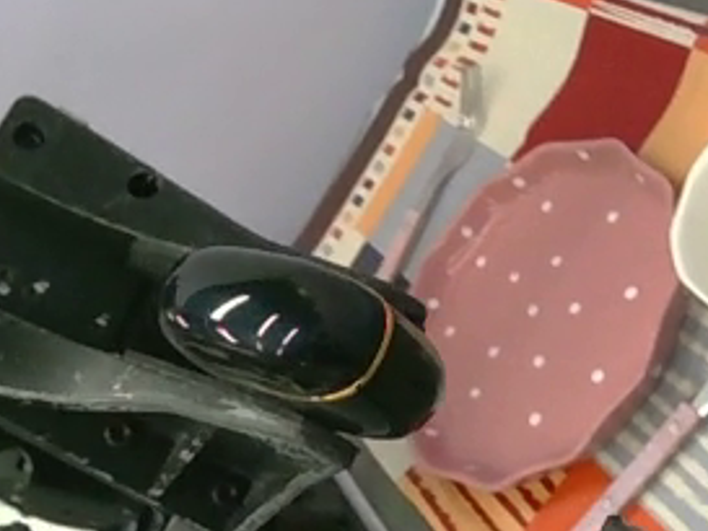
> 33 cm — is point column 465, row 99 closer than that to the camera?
No
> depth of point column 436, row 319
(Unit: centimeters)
60.9 cm
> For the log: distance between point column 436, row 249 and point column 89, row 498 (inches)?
11.9 in
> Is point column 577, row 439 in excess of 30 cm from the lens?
Yes
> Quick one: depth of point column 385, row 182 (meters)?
0.735 m
